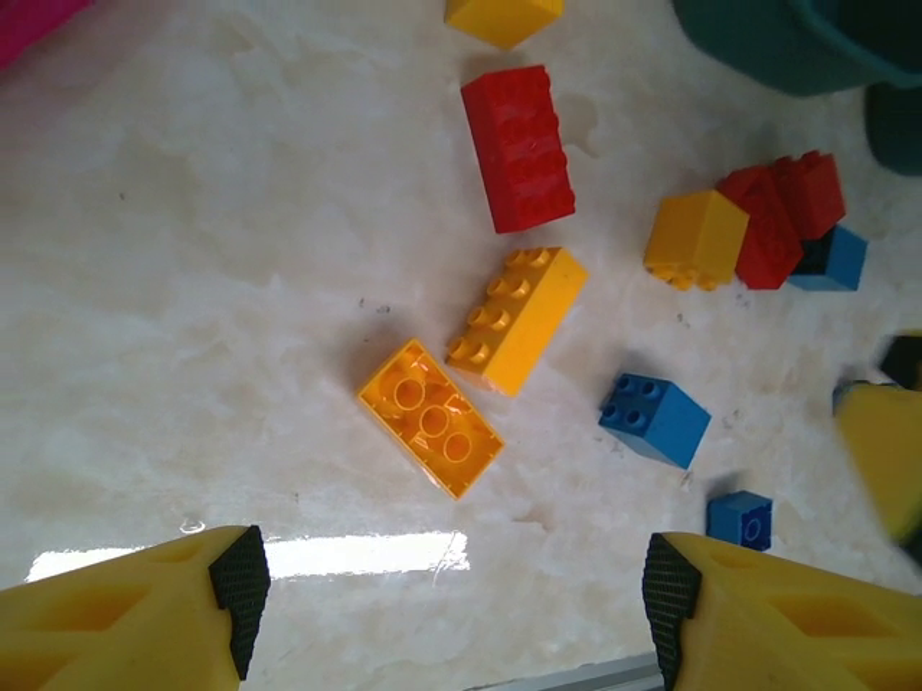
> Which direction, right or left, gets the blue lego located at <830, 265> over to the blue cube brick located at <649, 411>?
left
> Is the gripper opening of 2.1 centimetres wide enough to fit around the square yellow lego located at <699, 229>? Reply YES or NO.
NO
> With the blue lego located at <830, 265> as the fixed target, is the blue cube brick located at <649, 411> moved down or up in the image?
up
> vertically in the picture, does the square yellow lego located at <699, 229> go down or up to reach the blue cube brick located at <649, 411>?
down
